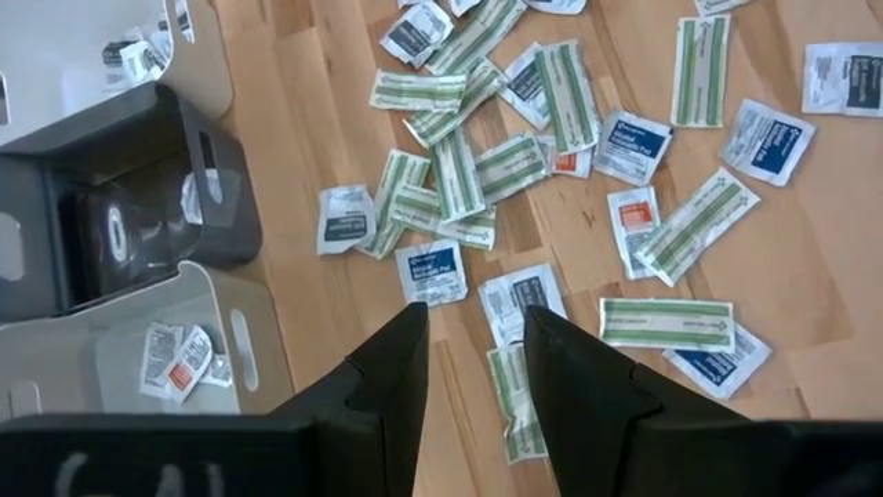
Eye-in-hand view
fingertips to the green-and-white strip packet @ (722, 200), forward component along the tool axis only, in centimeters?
20.9 centimeters
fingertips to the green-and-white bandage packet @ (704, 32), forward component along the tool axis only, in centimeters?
26.9 centimeters
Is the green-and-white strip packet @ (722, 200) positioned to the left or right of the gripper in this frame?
right
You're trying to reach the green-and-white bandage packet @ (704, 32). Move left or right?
right
